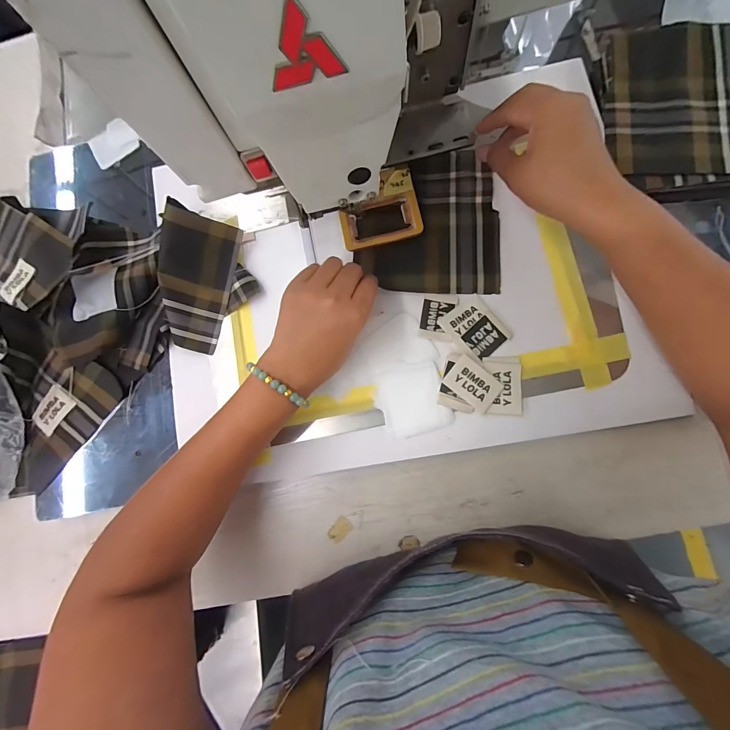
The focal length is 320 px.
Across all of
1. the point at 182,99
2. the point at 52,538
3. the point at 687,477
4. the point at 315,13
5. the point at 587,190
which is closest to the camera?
the point at 315,13

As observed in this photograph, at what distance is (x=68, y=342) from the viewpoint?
0.34 m

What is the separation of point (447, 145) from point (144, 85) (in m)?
0.26

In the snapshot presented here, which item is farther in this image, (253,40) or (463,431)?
(463,431)

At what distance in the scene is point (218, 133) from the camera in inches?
7.64

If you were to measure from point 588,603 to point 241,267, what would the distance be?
0.40 m

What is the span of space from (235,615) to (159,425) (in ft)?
1.45

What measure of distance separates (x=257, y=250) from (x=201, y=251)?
57mm

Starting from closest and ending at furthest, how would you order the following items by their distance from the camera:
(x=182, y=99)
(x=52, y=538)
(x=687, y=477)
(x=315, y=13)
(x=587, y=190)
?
(x=315, y=13), (x=182, y=99), (x=587, y=190), (x=687, y=477), (x=52, y=538)

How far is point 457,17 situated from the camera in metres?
0.27

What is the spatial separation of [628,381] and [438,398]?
0.18 m

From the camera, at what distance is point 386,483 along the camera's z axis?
0.33 meters

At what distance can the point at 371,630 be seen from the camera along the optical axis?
0.667 feet

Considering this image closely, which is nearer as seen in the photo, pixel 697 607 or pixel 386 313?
pixel 697 607

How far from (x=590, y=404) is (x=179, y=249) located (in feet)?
1.40

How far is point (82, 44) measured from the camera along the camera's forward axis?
0.461 feet

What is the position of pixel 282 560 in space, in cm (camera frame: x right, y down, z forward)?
(-8.4, 19.8, 32.8)

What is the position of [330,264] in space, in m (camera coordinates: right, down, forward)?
(-0.031, -0.088, 0.285)

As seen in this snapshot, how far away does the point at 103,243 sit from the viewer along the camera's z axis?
1.216 feet

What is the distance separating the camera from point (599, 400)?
30.7 centimetres

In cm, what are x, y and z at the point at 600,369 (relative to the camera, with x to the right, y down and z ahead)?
(22.2, 0.4, 30.7)

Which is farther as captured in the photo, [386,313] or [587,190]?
[386,313]

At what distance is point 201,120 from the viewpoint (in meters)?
0.18
